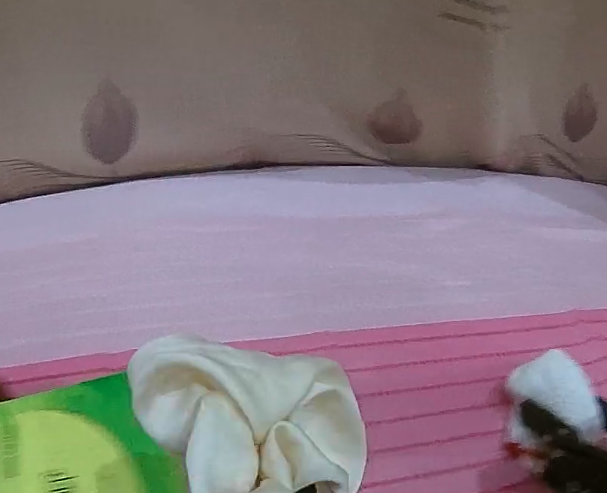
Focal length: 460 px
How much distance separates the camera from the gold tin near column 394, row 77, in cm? Not found.
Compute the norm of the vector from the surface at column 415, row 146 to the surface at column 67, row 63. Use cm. 35.4 cm.
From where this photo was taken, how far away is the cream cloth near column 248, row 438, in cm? 10.0 cm.
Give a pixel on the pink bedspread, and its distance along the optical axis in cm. column 342, row 266, 37.3 cm
